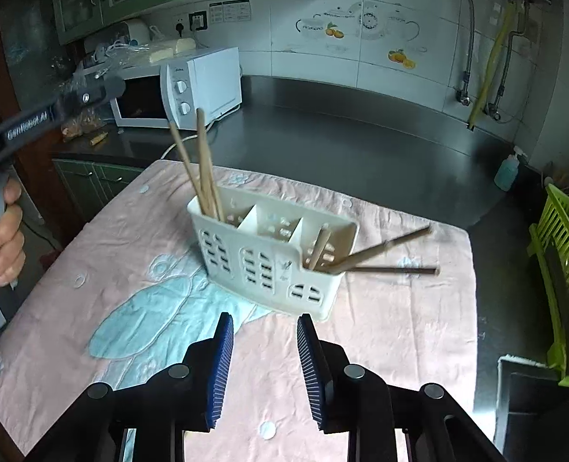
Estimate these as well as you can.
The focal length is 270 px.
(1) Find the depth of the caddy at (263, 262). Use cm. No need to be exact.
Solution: Approximately 31 centimetres.
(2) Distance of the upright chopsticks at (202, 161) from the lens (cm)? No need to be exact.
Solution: Approximately 31 centimetres.
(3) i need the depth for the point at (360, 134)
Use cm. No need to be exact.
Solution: Approximately 85 centimetres.
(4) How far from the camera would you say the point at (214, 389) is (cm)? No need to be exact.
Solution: Approximately 7 centimetres.
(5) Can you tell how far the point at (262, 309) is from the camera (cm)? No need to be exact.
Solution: Approximately 38 centimetres.
